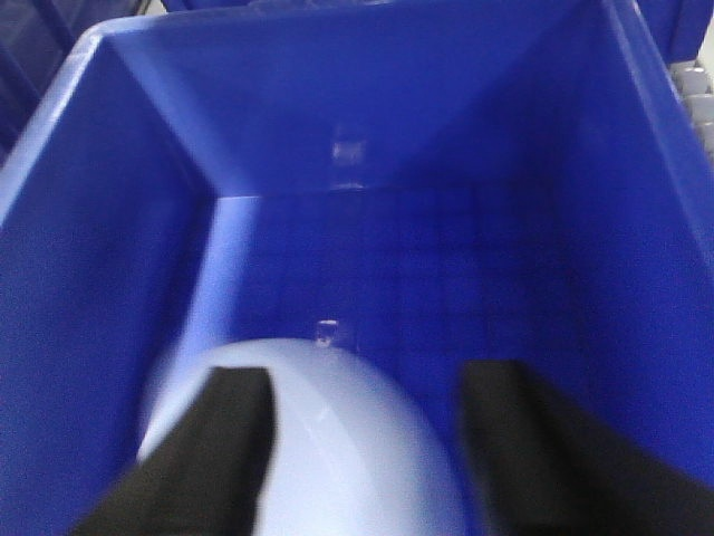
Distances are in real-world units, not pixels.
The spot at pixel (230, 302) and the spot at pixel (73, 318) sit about five inches from each other.
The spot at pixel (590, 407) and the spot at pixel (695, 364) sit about five inches from each other.
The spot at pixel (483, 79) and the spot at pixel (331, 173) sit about six inches from each other.
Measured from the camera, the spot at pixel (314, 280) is seventeen inches away.
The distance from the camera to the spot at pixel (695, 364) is nine inches.
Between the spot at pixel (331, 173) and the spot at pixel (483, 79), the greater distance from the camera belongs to the spot at pixel (331, 173).
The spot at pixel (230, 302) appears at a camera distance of seventeen inches.
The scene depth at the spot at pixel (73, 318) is thirteen inches.
